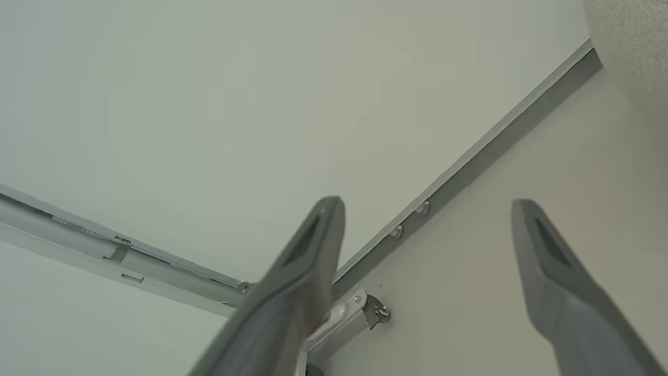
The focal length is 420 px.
The point at (374, 149) — depth? -> 81.8 centimeters.
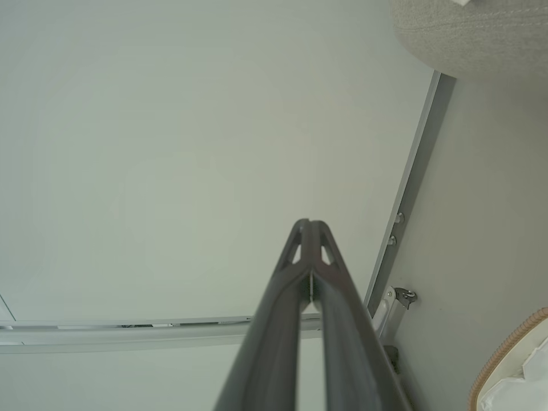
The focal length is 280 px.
The point at (466, 160) — depth? -> 64.5 centimeters.
